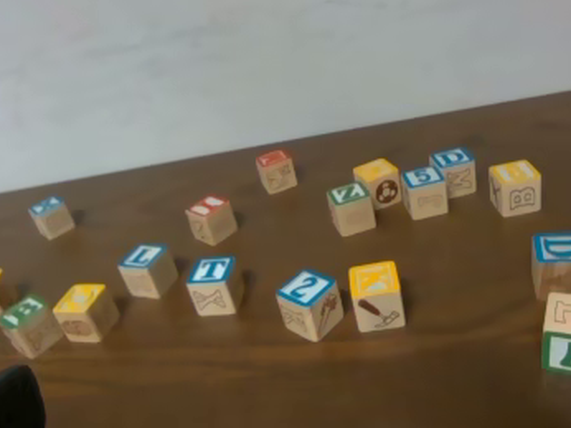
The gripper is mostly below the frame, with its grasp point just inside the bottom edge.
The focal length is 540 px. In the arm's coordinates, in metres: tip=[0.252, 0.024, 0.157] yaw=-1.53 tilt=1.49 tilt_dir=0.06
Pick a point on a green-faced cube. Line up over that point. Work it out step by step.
Green-faced cube: pixel (28, 323)
Going straight down, the gripper lands: below the image
Offset right in the image ≈ -0.230 m
Offset up in the image ≈ 0.226 m
Image right, in the arm's axes = (cos(yaw), sin(yaw)) = (cos(-1.53), sin(-1.53)) = (0.041, -0.999)
Image up, in the arm's axes = (-sin(yaw), cos(yaw)) = (0.999, 0.041)
Move = offset right × image right + offset up × image up = -0.230 × (0.041, -0.999) + 0.226 × (0.999, 0.041) = (0.216, 0.239) m
Goal = tip + move = (0.252, 0.024) + (0.216, 0.239) = (0.468, 0.263) m
Distance to move = √(0.216² + 0.239²) = 0.322 m
Lined up before the move (within 0.02 m)? 0.322 ≥ 0.02, so no
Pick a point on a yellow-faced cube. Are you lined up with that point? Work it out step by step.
Yellow-faced cube: pixel (515, 180)
Going straight down, the gripper lands: below the image
Offset right in the image ≈ 0.131 m
Offset up in the image ≈ 0.296 m
Image right, in the arm's axes = (cos(yaw), sin(yaw)) = (cos(-1.53), sin(-1.53)) = (0.041, -0.999)
Image up, in the arm's axes = (-sin(yaw), cos(yaw)) = (0.999, 0.041)
Move = offset right × image right + offset up × image up = 0.131 × (0.041, -0.999) + 0.296 × (0.999, 0.041) = (0.301, -0.119) m
Goal = tip + move = (0.252, 0.024) + (0.301, -0.119) = (0.553, -0.095) m
Distance to move = √(0.301² + (-0.119)²) = 0.324 m
Lined up (within 0.02 m)? 0.324 ≥ 0.02, so no
